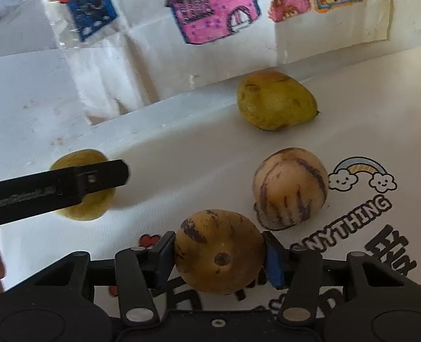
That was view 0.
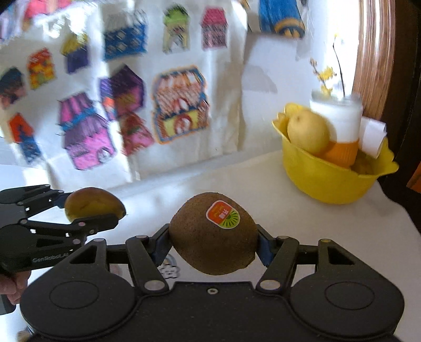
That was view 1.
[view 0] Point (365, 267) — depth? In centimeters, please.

~7.6 cm.

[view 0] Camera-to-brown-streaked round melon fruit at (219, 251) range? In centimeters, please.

~11.3 cm.

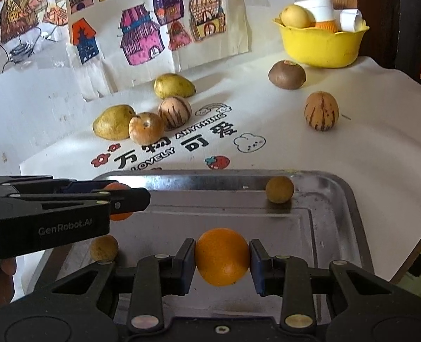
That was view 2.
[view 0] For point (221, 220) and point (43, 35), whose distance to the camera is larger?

Point (43, 35).

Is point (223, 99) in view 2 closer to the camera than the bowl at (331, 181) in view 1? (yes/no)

No.

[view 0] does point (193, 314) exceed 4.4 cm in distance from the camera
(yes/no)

Yes.

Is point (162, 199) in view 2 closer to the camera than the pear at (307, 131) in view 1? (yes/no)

No.

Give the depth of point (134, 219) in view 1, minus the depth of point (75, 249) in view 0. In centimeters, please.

7.7 cm.

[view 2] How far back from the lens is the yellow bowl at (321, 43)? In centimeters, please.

~42.8 cm.

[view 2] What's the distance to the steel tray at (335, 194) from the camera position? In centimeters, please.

~24.2 cm.

